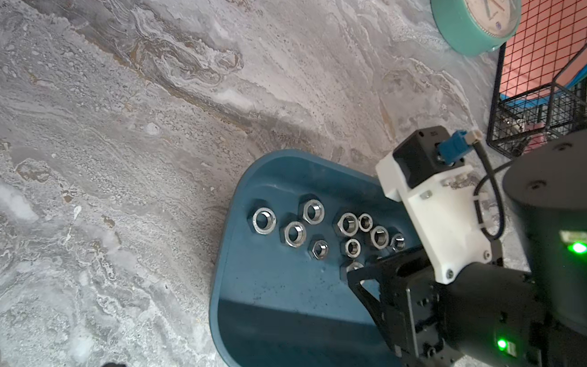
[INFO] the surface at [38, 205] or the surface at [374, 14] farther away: the surface at [374, 14]
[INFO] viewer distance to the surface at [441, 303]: 19.7 centimetres
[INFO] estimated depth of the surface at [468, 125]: 42.8 centimetres
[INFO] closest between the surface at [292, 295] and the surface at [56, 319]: the surface at [56, 319]
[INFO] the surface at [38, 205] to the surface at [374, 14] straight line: 39.1 centimetres
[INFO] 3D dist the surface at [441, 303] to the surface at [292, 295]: 13.7 centimetres
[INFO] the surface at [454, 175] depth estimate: 20.9 centimetres
